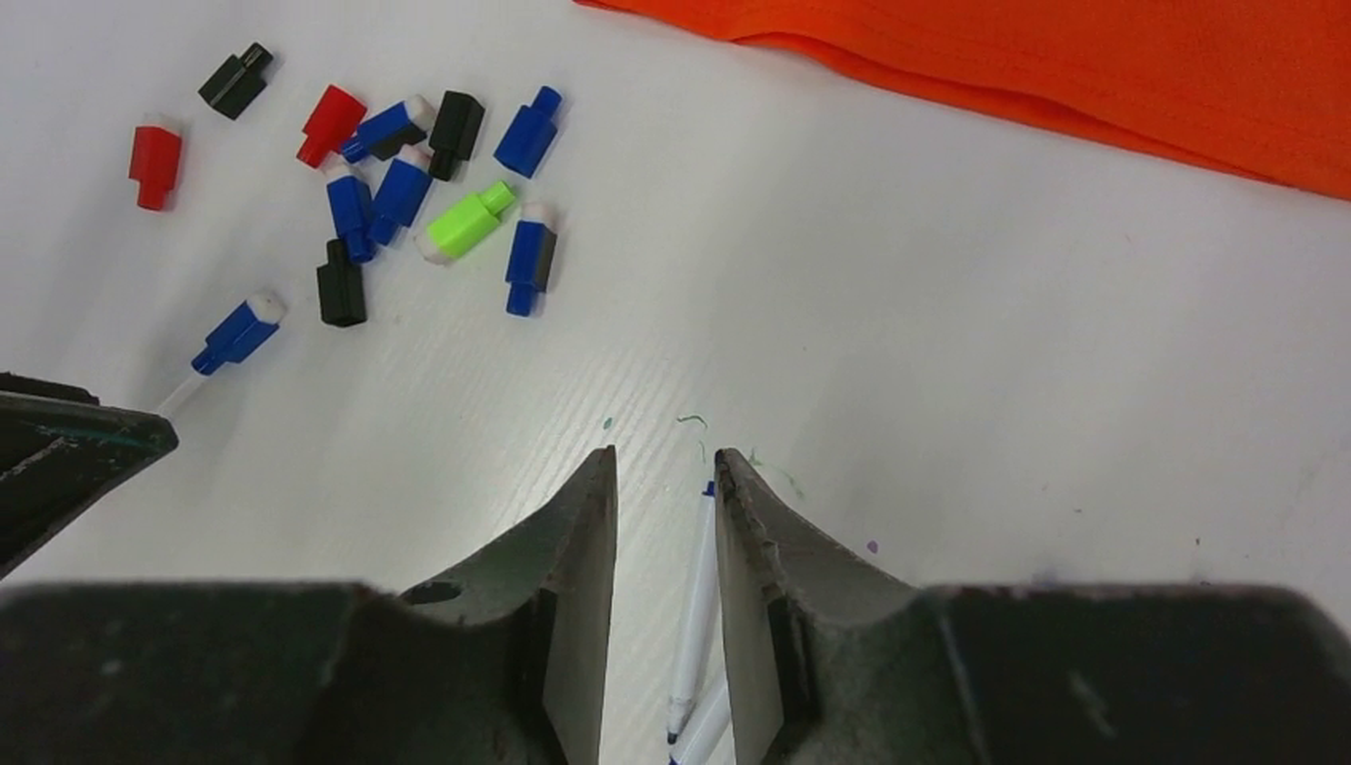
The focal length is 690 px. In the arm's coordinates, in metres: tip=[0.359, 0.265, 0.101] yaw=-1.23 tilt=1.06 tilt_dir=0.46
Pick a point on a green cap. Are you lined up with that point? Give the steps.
Green cap: pixel (465, 222)
Where the gripper would land if lowered straight down: (719, 475)
Offset right in the picture ≈ -0.093 m
Offset up in the picture ≈ 0.094 m
Picture right, in the arm's axes = (cos(yaw), sin(yaw)) = (cos(-1.23), sin(-1.23)) = (0.334, -0.942)
Picture up, in the arm's axes = (-sin(yaw), cos(yaw)) = (0.942, 0.334)
Move = offset right × picture right + offset up × picture up = -0.093 × (0.334, -0.942) + 0.094 × (0.942, 0.334) = (0.057, 0.119) m
Goal = tip + move = (0.359, 0.265) + (0.057, 0.119) = (0.416, 0.384) m
Length of the move = √(0.057² + 0.119²) = 0.132 m
Lined up (within 0.02 m)? 0.132 ≥ 0.02, so no
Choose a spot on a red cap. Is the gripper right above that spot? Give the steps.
Red cap: pixel (335, 118)
Where the gripper would land if lowered straight down: (719, 475)
Offset right in the picture ≈ -0.154 m
Offset up in the picture ≈ 0.144 m
Picture right, in the arm's axes = (cos(yaw), sin(yaw)) = (cos(-1.23), sin(-1.23)) = (0.334, -0.942)
Picture up, in the arm's axes = (-sin(yaw), cos(yaw)) = (0.942, 0.334)
Move = offset right × picture right + offset up × picture up = -0.154 × (0.334, -0.942) + 0.144 × (0.942, 0.334) = (0.084, 0.193) m
Goal = tip + move = (0.359, 0.265) + (0.084, 0.193) = (0.443, 0.458) m
Length of the move = √(0.084² + 0.193²) = 0.210 m
Lined up (within 0.02 m)? 0.210 ≥ 0.02, so no
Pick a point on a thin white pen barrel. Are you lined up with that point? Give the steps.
Thin white pen barrel: pixel (711, 721)
Where the gripper would land if lowered straight down: (719, 475)
Offset right in the picture ≈ -0.002 m
Offset up in the picture ≈ -0.079 m
Picture right, in the arm's axes = (cos(yaw), sin(yaw)) = (cos(-1.23), sin(-1.23)) = (0.334, -0.942)
Picture up, in the arm's axes = (-sin(yaw), cos(yaw)) = (0.942, 0.334)
Move = offset right × picture right + offset up × picture up = -0.002 × (0.334, -0.942) + (-0.079) × (0.942, 0.334) = (-0.075, -0.025) m
Goal = tip + move = (0.359, 0.265) + (-0.075, -0.025) = (0.284, 0.240) m
Length of the move = √((-0.075)² + (-0.025)²) = 0.079 m
Lined up (within 0.02 m)? 0.079 ≥ 0.02, so no
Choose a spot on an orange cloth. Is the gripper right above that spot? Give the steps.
Orange cloth: pixel (1203, 83)
Where the gripper would land if lowered straight down: (719, 475)
Offset right in the picture ≈ 0.153 m
Offset up in the picture ≈ 0.119 m
Picture right, in the arm's axes = (cos(yaw), sin(yaw)) = (cos(-1.23), sin(-1.23)) = (0.334, -0.942)
Picture up, in the arm's axes = (-sin(yaw), cos(yaw)) = (0.942, 0.334)
Move = offset right × picture right + offset up × picture up = 0.153 × (0.334, -0.942) + 0.119 × (0.942, 0.334) = (0.163, -0.104) m
Goal = tip + move = (0.359, 0.265) + (0.163, -0.104) = (0.522, 0.161) m
Length of the move = √(0.163² + (-0.104)²) = 0.193 m
Lined up (within 0.02 m)? 0.193 ≥ 0.02, so no
